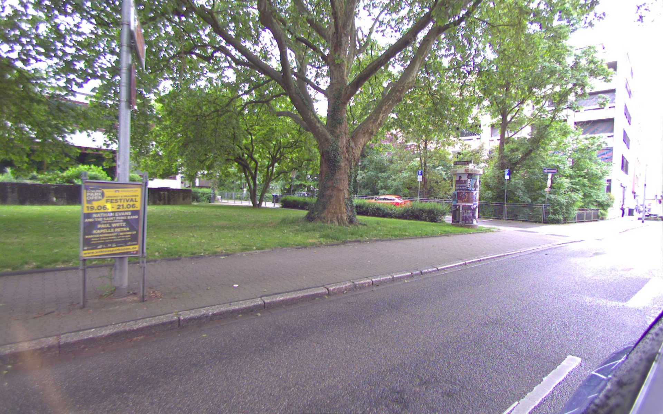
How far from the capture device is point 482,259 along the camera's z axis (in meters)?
9.00

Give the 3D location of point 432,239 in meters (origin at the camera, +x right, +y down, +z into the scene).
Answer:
(3.64, 1.21, 11.83)

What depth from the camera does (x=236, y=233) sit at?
9.86 meters

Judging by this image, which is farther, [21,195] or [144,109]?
[21,195]

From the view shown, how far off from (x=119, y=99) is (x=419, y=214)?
749 inches

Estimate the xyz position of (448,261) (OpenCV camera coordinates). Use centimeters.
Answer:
(295, 136, 829)

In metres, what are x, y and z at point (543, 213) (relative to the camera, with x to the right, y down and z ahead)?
(14.35, 0.67, 22.73)

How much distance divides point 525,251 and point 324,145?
713 cm

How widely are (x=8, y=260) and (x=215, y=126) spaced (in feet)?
43.7

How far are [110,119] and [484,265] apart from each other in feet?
46.8

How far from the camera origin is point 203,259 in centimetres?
713

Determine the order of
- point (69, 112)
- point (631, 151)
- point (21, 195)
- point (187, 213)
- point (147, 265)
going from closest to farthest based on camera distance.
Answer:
point (147, 265), point (69, 112), point (187, 213), point (21, 195), point (631, 151)

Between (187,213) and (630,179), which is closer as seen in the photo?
(187,213)

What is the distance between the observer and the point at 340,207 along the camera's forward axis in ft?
40.3

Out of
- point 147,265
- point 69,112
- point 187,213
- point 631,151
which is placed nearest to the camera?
point 147,265

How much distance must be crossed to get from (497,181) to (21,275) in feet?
87.8

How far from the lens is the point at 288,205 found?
3009 centimetres

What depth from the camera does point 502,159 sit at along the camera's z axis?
84.1 ft

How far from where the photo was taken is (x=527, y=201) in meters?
23.8

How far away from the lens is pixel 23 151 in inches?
526

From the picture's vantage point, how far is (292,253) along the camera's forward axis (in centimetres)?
814

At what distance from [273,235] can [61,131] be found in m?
10.2

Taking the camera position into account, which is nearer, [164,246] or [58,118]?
[164,246]
